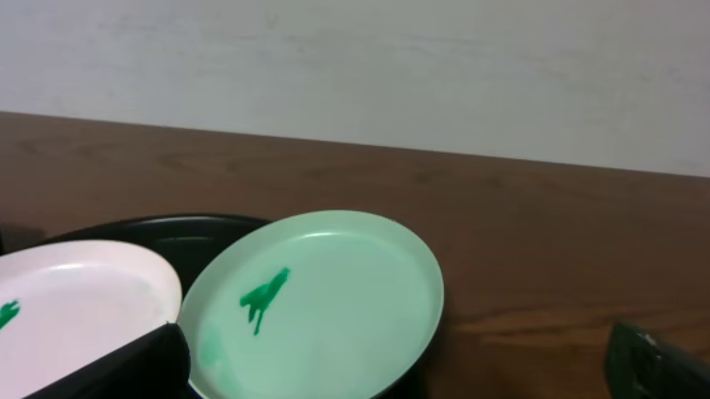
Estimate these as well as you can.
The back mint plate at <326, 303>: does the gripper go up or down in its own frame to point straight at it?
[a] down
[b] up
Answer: a
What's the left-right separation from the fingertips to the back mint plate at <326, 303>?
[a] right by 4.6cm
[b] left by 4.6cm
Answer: b
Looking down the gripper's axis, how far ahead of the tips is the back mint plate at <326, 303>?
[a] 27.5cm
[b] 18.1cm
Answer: b
